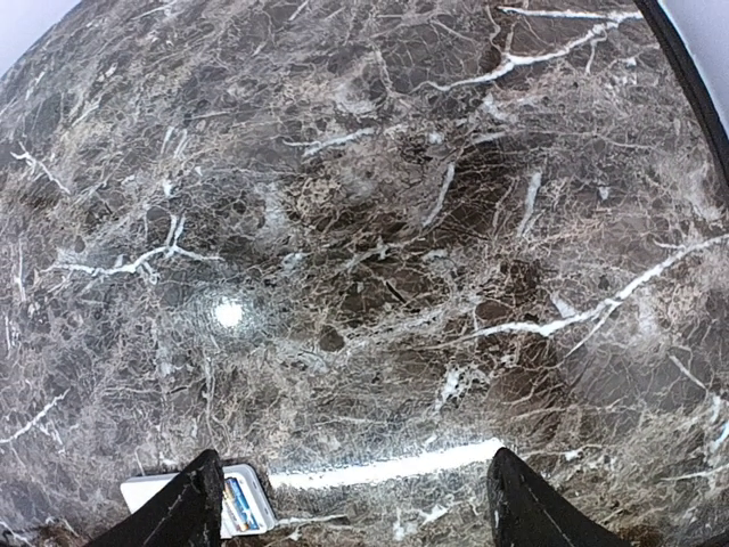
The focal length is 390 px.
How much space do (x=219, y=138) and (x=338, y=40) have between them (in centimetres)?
11.1

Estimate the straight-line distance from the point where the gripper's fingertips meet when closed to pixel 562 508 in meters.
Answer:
0.053

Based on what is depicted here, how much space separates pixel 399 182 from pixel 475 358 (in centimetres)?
11.4

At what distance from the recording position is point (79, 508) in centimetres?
29.5

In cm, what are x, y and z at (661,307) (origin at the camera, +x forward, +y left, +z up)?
(19.2, -19.3, -2.0)

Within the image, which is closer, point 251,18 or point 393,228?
point 393,228

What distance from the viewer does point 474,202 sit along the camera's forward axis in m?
0.221

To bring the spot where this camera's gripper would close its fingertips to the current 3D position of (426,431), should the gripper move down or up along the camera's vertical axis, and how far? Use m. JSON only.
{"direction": "down", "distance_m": 0.044}

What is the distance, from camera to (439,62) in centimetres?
22.7

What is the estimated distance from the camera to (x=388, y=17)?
236mm

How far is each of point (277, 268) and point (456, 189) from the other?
4.79 inches

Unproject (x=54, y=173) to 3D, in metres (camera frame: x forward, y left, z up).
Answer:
(0.307, 0.305, 0.103)

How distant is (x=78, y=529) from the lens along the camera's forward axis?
29.8 cm

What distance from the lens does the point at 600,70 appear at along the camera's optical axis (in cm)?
20.2

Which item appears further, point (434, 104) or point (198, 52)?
point (198, 52)

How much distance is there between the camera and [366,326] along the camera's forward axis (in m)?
0.233

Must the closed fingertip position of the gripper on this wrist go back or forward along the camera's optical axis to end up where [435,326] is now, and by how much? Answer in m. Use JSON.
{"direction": "forward", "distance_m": 0.131}

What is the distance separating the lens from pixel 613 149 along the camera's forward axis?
0.201 metres

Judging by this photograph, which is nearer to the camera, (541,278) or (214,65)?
(541,278)

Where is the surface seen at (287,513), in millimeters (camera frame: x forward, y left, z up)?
(242, 47, -171)

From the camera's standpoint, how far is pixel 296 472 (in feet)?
0.790

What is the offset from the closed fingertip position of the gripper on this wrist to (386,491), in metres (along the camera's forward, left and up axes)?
(0.133, -0.021, -0.089)

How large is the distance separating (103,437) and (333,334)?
0.245m

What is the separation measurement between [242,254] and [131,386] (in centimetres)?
15.1

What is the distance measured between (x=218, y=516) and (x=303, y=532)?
19.4 centimetres
